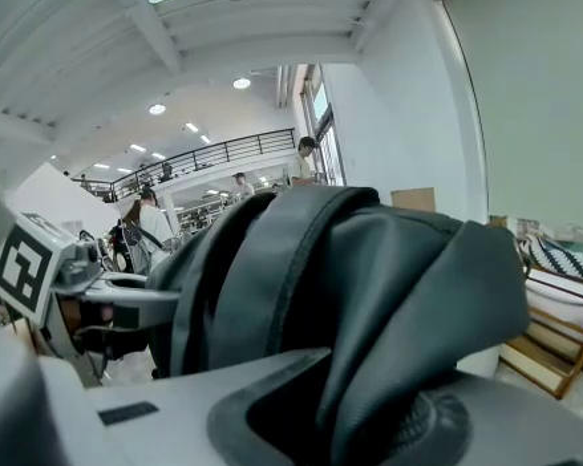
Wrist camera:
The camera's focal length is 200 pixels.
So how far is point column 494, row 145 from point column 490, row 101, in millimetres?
The distance is about 299 millimetres.

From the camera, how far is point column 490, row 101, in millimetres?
I'd estimate 770 millimetres.

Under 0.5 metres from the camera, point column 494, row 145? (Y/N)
N

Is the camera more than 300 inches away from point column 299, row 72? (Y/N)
N

